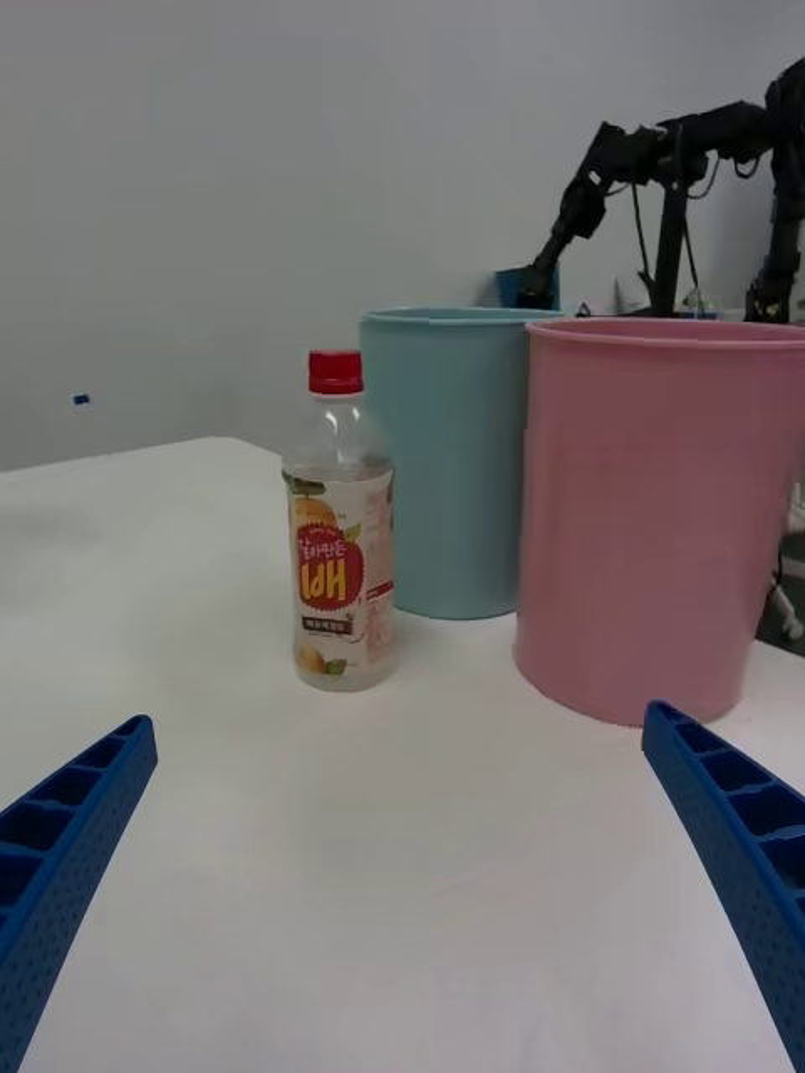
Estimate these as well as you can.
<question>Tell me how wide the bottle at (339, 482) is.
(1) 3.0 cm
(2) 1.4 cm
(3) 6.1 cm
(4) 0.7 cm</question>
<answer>3</answer>
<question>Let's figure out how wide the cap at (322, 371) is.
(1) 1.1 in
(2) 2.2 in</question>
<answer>1</answer>
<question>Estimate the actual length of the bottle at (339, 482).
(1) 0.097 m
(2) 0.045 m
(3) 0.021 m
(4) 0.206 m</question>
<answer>4</answer>
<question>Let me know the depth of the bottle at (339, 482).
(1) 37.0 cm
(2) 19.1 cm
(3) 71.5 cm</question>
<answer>1</answer>
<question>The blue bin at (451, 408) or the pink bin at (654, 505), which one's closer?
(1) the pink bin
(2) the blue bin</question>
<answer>1</answer>
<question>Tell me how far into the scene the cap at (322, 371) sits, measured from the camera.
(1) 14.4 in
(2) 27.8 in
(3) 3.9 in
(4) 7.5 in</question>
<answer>1</answer>
